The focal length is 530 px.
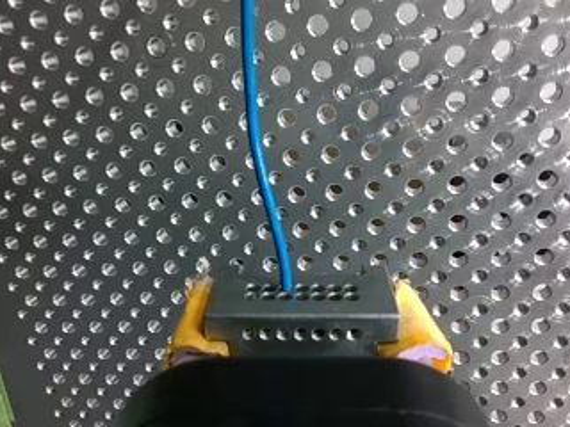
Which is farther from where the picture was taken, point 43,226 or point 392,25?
point 43,226

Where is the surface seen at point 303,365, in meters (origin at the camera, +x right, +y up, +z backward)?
(0.003, -0.023, -0.082)

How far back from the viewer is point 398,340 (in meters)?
0.113

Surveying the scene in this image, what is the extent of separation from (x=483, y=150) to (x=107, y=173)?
19.7cm

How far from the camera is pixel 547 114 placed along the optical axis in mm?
241

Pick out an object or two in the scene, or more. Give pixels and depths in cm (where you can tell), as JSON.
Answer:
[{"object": "grey connector block", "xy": [301, 308], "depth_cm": 11.4}, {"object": "blue cable", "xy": [262, 161]}]

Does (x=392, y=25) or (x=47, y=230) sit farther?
(x=47, y=230)

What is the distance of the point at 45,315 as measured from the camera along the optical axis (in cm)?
34.5

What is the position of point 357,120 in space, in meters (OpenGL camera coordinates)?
(0.035, 0.045, -0.259)

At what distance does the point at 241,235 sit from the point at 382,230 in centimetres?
7.7

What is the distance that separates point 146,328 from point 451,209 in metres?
0.195

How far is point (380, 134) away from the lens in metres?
0.260

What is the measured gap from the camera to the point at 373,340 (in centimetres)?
11.3

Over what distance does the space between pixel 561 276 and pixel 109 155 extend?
0.244 metres

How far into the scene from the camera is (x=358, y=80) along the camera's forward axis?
25.3 centimetres

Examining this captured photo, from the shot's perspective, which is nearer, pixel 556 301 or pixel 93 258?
pixel 556 301

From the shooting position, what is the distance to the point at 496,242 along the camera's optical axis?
26.7 centimetres

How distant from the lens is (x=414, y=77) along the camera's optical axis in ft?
0.811
